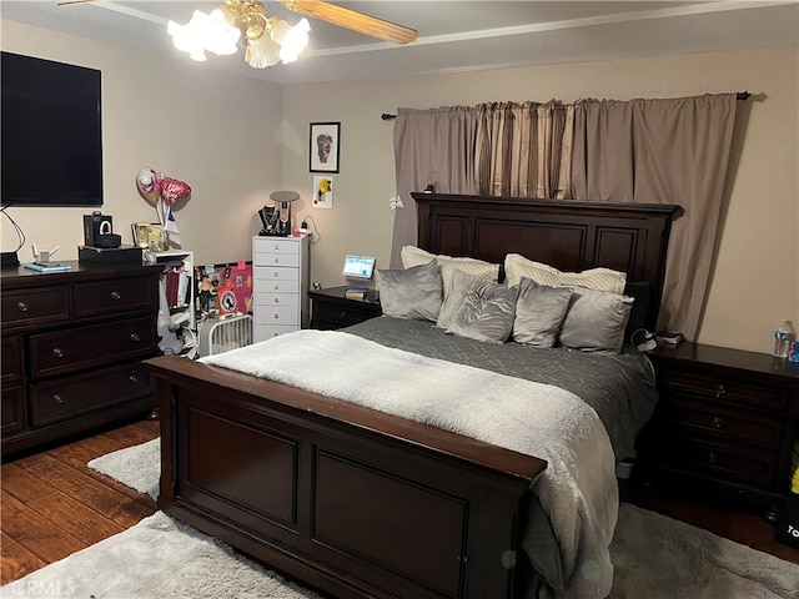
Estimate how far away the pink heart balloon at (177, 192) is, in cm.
409.0
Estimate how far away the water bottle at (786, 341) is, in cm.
311.9
